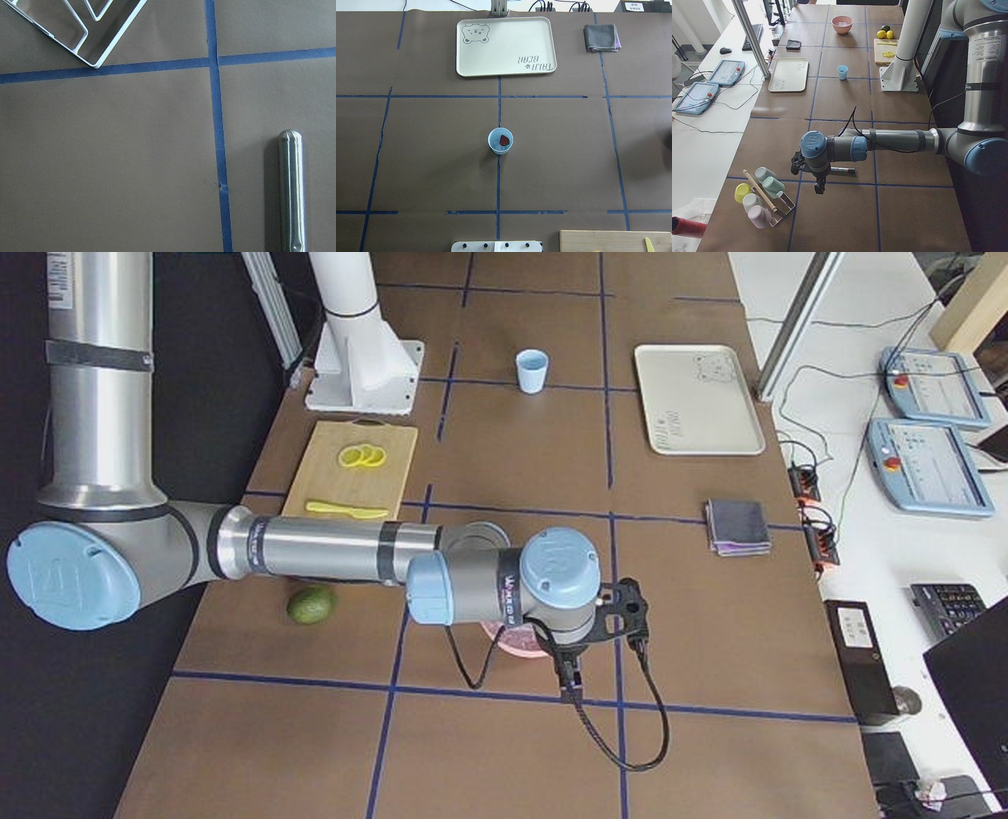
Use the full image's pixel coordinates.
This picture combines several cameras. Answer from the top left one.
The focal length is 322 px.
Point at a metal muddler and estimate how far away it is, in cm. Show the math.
Location: (292, 215)
Endpoints: (281, 217), (304, 216)
Apparent size = sqrt((304 - 281)^2 + (217 - 216)^2) = 23 px
True size: about 2.3 cm
Distance = focal length * true size / apparent size = 322 * 2.3 / 23 = 32.2 cm
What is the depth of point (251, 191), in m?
0.343
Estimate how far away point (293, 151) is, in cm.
32.8
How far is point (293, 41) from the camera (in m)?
0.337
